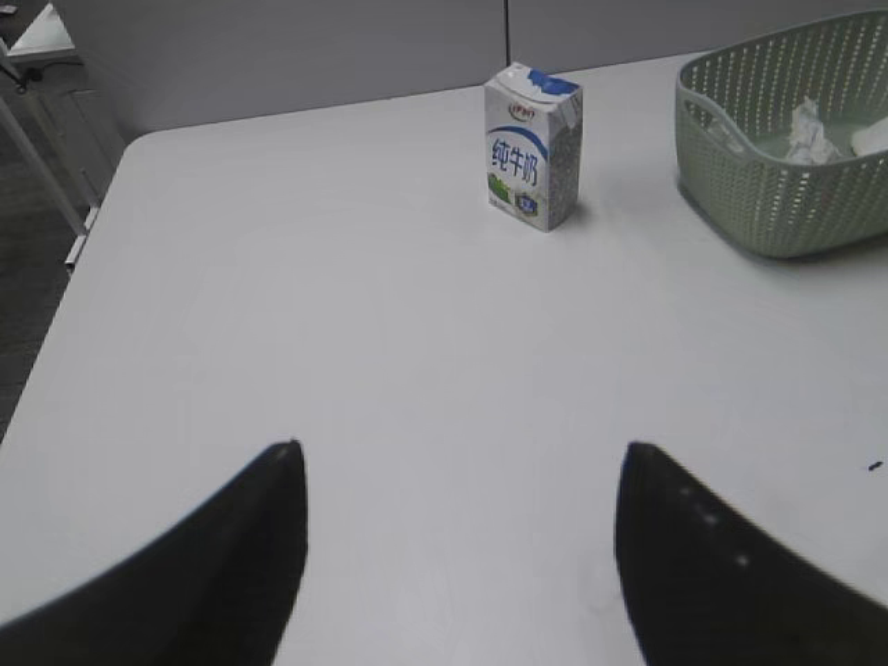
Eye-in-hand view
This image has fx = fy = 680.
How far do the fingertips need to slide left or right to match up with the basket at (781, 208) (m)?
right by 0.198

How much further along its pointing direction must the tool tip go to reach the level of the basket (m)? Just the number.
0.310

